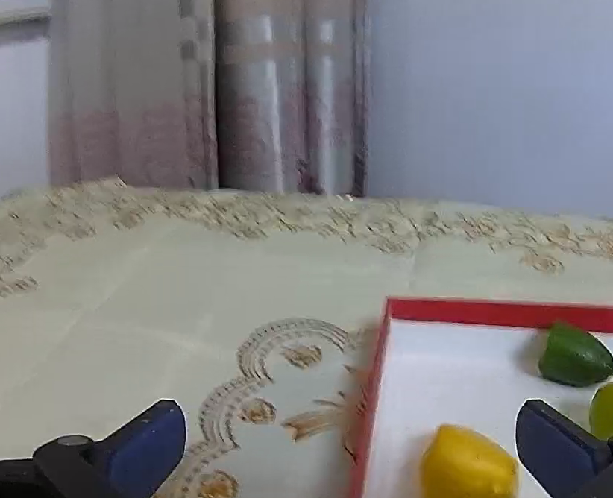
Between the point at <233, 203> and the point at <435, 53>, which is nearer the lens? Use a full sentence.

Of the point at <435, 53> and the point at <233, 203>, the lower depth value goes to the point at <233, 203>.

Of the two, the point at <511, 141> and the point at <115, 425>, which one is farther back? Use a full sentence.

Of the point at <511, 141> and the point at <115, 425>, the more distant from the viewpoint is the point at <511, 141>.

Relative to the point at <183, 175>, how far back does the point at <465, 98> sit, in millimeters? Use a full sentence.

Depth-wise, the point at <465, 98> exceeds the point at <183, 175> by 316 mm.

Depth reading at the point at <459, 27>, in millimeters? Use a full sentence.

From the viewpoint of this photo, the point at <459, 27> is 1074 mm away.

